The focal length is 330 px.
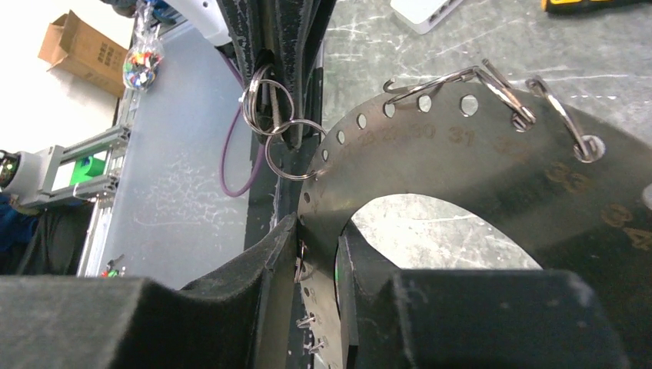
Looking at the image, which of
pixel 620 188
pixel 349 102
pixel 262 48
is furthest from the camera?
pixel 349 102

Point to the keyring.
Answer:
(503, 94)

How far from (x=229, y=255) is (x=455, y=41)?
0.421m

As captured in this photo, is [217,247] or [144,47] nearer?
[217,247]

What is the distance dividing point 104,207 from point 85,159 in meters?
0.180

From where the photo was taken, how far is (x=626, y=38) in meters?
0.322

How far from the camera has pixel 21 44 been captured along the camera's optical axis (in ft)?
6.764

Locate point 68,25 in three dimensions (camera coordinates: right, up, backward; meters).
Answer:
(-1.686, 1.007, -2.114)

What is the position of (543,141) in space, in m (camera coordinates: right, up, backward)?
(0.047, 0.009, -0.073)

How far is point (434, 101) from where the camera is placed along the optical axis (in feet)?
0.289

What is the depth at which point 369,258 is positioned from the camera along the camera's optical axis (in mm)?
93

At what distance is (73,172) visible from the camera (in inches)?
32.48

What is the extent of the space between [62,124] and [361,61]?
250.2 centimetres

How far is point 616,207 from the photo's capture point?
0.066 metres

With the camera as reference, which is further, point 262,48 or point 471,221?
point 471,221

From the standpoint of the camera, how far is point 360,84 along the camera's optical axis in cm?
46.9

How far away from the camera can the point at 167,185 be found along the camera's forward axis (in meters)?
0.617

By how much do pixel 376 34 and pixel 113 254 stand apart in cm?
62.2
